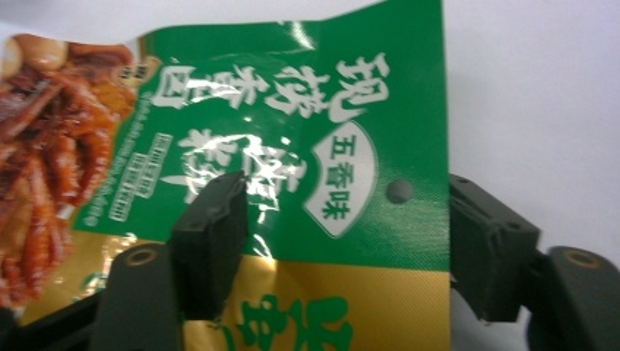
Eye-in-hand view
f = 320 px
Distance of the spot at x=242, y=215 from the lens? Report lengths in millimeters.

About 95 millimeters from the camera.

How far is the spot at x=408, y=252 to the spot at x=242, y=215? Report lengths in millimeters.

About 49 millimeters apart.

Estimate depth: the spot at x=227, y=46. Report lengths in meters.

Somewhere near 0.144 meters.

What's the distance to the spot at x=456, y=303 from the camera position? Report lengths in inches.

Somewhere near 4.2 inches.

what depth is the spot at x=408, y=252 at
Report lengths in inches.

Roughly 3.4 inches.

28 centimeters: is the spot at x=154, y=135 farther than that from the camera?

nope

